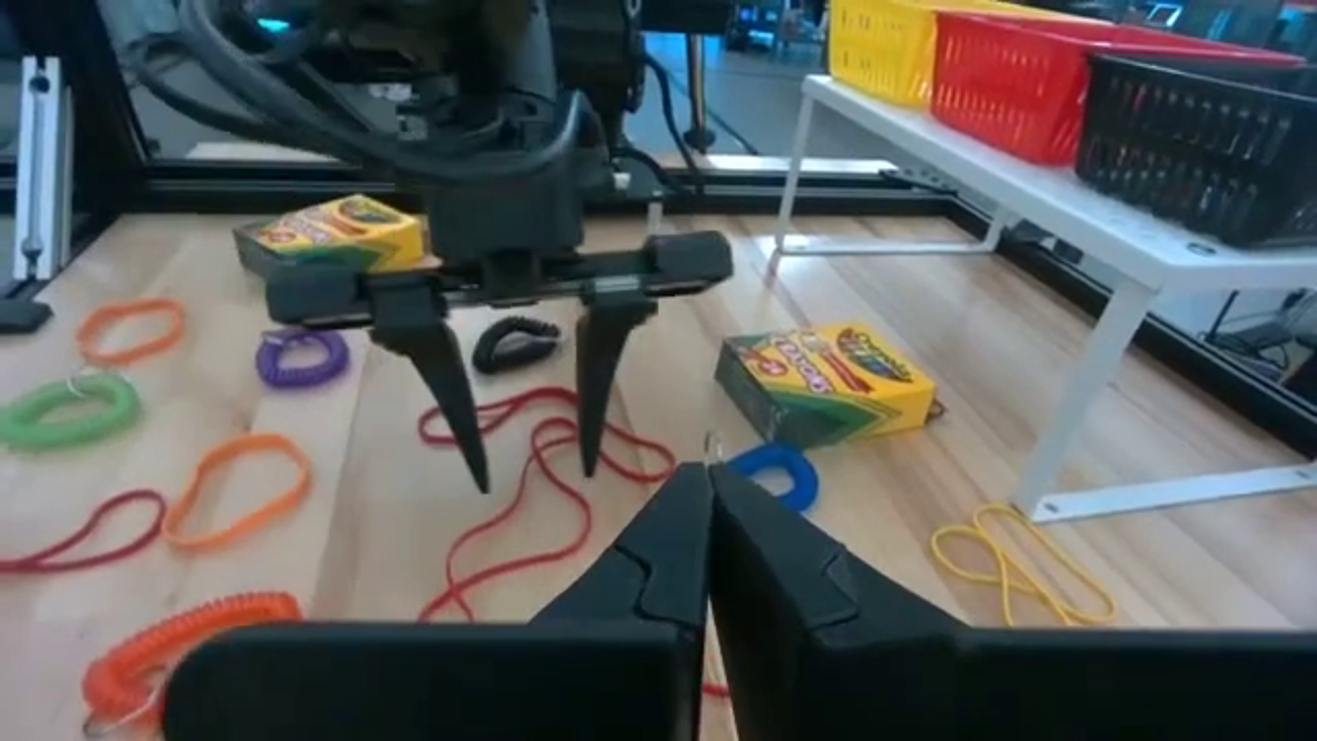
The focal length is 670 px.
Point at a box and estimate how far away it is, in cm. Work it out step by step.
Position in the image: (820, 383)
Edges: (731, 397), (921, 373)
Size in the image = √((921 - 731)² + (397 - 373)²) = 192 px
True size ≈ 10.5 cm
Depth = focal length · true size / size in the image = 670 · 10.5 / 192 = 36.6 cm
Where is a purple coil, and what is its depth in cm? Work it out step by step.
Position in the image: (280, 377)
Edges: (256, 359), (348, 359)
Size in the image = 348 - 256 = 92 px
True size ≈ 4.7 cm
Depth = focal length · true size / size in the image = 670 · 4.7 / 92 = 34.2 cm
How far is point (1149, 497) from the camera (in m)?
0.339
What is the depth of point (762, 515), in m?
0.084
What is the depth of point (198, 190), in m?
0.507
